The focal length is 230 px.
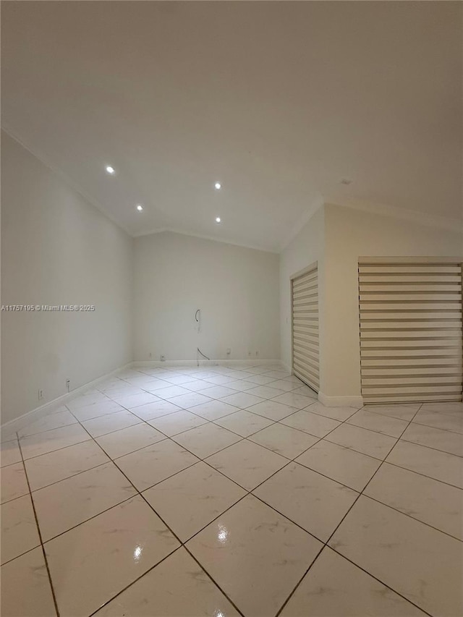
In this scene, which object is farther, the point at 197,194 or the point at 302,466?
the point at 197,194

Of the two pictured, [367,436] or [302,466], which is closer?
[302,466]

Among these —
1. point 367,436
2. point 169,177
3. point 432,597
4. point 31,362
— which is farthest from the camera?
point 169,177

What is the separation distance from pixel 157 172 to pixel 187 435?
3.39 meters

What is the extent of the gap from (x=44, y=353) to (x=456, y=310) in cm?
539

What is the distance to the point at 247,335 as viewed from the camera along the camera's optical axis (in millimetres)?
5777

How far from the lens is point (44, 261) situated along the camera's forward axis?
2920 millimetres

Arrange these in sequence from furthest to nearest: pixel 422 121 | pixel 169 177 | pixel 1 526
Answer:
pixel 169 177 > pixel 422 121 > pixel 1 526

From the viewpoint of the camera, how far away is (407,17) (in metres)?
1.24

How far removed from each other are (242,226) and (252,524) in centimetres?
453

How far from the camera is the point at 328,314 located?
3.10 meters

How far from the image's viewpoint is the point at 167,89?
75.3 inches

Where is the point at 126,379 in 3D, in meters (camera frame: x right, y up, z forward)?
(-2.04, -1.39, 4.57)

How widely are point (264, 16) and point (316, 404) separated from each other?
3566 mm

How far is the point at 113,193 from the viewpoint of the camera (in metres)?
3.92

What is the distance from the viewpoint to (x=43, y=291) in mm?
2900

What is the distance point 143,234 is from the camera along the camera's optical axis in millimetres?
5848

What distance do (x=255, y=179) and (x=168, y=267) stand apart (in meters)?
3.45

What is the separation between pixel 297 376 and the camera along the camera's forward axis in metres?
4.50

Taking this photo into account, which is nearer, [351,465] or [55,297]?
[351,465]

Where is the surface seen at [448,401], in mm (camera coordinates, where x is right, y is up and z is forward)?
(2915, -1255, 3143)

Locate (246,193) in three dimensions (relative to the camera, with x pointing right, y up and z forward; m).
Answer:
(0.22, 1.68, 3.42)

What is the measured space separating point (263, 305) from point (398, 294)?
303 cm
